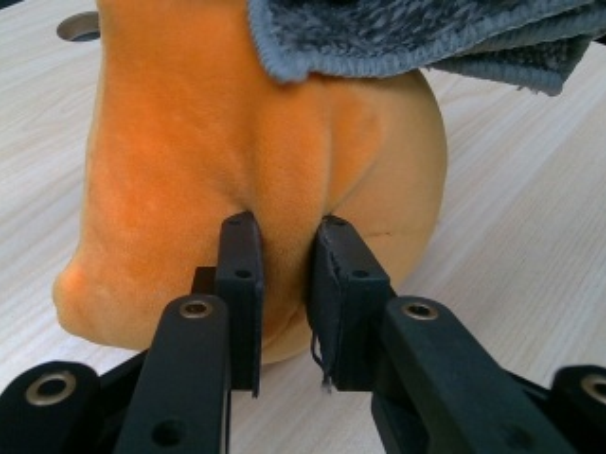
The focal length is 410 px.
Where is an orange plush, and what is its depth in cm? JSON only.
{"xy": [218, 142], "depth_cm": 9.0}
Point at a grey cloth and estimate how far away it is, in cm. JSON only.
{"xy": [514, 42], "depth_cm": 10.3}
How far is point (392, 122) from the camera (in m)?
0.096
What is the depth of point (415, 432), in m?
0.064
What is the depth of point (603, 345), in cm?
16.8
